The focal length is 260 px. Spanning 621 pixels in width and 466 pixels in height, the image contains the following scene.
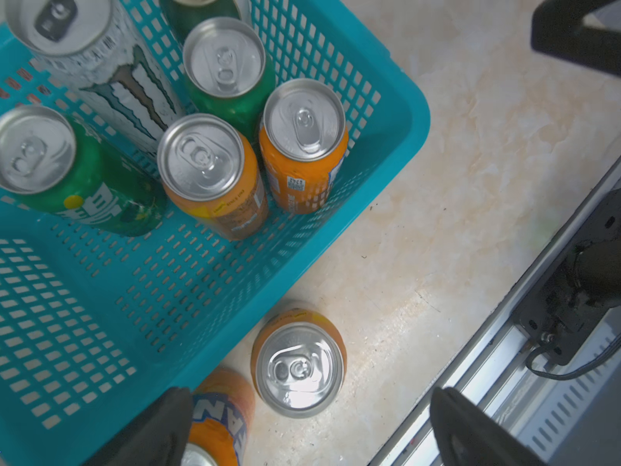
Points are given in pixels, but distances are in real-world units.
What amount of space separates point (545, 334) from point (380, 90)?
0.285m

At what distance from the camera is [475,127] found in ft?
1.038

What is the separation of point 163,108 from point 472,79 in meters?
0.340

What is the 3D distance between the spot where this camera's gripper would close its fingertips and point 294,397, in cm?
6.9

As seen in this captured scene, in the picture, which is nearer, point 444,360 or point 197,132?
point 197,132

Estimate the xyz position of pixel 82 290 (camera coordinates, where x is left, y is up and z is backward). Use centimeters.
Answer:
(22.5, -5.3, -24.7)

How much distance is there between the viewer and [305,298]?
0.886ft

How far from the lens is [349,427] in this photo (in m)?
0.257

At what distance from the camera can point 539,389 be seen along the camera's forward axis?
0.278 m

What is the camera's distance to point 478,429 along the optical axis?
0.224 feet

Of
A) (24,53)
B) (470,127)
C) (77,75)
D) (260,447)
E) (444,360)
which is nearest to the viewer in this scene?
(77,75)

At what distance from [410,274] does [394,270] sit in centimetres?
1.8

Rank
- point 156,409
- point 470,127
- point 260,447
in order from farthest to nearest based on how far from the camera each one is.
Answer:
point 470,127, point 260,447, point 156,409

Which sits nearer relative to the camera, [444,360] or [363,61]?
[363,61]

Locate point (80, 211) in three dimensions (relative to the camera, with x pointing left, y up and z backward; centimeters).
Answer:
(15.9, 1.3, -17.5)

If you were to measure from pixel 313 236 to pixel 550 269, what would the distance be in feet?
0.955

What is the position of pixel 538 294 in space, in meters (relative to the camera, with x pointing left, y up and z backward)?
(-0.242, -0.062, -0.283)

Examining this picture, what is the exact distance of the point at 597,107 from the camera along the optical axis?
0.337 meters

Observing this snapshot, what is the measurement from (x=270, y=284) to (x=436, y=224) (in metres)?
0.212

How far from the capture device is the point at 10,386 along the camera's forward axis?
159mm

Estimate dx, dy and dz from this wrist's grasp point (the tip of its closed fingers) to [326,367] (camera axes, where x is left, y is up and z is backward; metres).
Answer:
(-0.013, -0.022, -0.062)

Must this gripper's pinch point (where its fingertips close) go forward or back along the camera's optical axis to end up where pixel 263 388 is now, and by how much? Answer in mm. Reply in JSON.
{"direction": "forward", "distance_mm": 56}

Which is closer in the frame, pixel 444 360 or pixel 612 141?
pixel 444 360

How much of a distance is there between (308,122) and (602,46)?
127 millimetres

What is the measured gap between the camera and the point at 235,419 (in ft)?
0.577

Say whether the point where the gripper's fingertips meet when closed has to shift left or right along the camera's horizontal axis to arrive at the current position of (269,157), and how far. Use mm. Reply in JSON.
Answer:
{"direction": "left", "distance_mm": 25}

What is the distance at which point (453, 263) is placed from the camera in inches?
11.48
